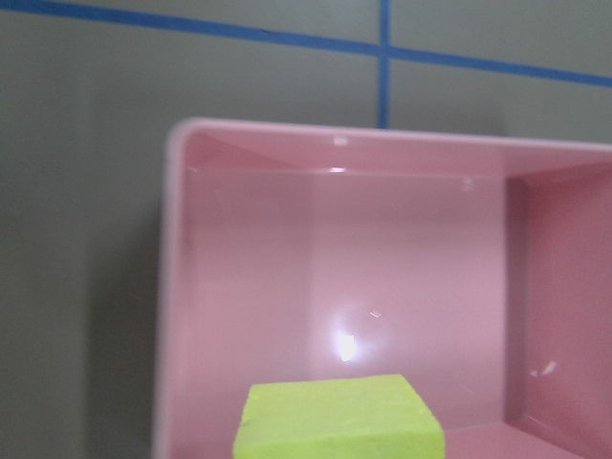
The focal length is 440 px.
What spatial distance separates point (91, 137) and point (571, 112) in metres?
0.43

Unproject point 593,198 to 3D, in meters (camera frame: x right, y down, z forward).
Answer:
(0.246, -0.028, 0.378)

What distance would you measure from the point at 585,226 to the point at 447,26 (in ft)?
0.70

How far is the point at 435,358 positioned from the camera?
1.244 ft

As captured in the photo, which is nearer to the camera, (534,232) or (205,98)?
(205,98)

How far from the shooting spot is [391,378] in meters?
0.19

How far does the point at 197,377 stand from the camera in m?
0.32

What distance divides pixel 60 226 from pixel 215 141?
12.4 centimetres

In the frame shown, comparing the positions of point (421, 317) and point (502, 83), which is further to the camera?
point (502, 83)

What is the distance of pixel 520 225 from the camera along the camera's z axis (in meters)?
0.41

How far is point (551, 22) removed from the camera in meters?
0.42

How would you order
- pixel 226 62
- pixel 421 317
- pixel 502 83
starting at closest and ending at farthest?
pixel 226 62, pixel 421 317, pixel 502 83

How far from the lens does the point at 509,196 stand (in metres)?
0.40

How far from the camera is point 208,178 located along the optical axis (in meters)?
0.32

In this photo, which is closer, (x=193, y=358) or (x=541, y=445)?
(x=193, y=358)

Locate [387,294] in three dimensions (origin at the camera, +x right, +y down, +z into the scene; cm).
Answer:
(6.7, 5.2, 36.6)

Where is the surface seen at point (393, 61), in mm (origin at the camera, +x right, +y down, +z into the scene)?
(73, -142, 371)

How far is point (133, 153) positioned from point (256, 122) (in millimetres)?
92

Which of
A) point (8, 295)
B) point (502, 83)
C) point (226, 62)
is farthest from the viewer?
point (502, 83)

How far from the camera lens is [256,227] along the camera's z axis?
1.095 ft

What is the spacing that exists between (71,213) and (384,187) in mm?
234

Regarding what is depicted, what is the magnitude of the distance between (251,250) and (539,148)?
214 millimetres

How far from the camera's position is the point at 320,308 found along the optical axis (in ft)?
1.15
